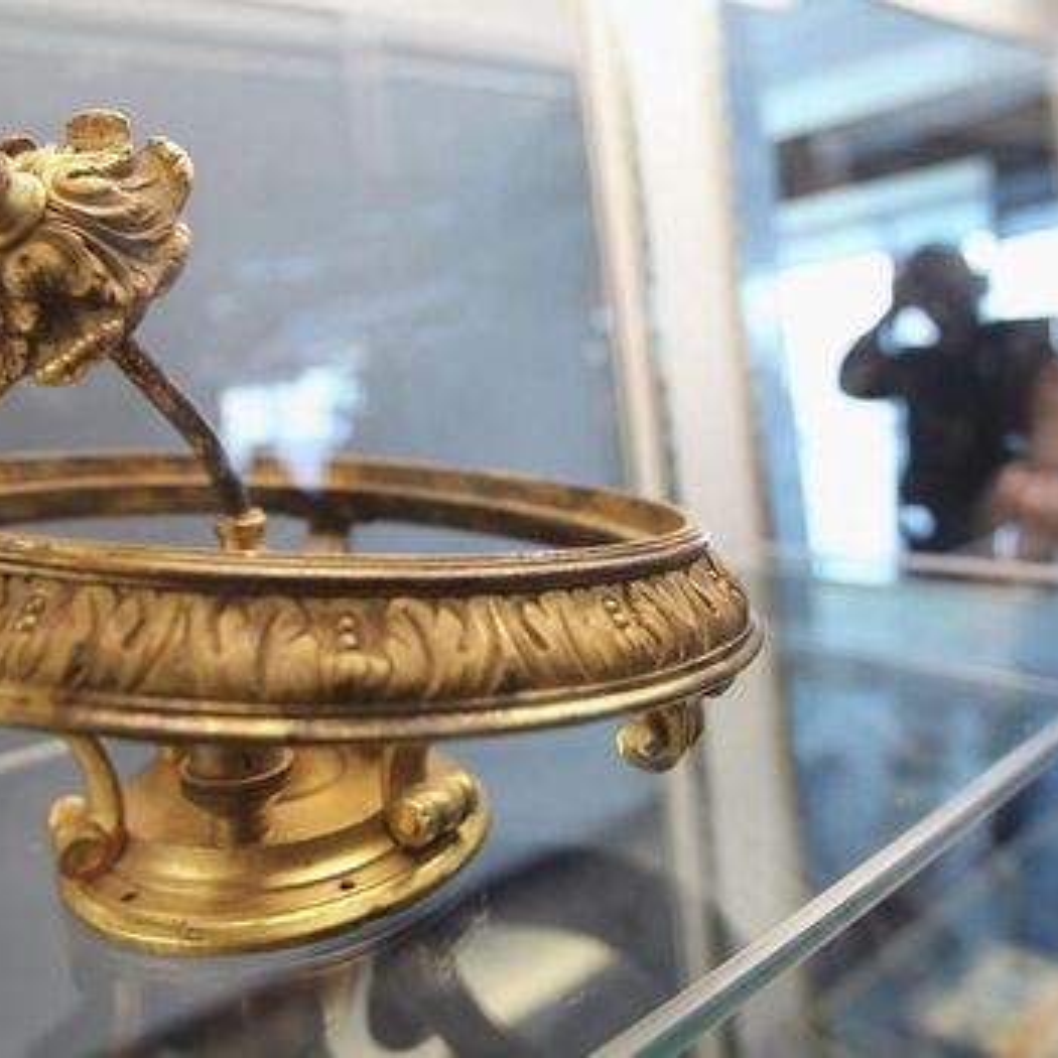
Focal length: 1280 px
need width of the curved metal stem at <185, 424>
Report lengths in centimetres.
0.7 centimetres

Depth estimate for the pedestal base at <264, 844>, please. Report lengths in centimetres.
32.7 centimetres

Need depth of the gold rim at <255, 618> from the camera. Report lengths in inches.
9.6 inches

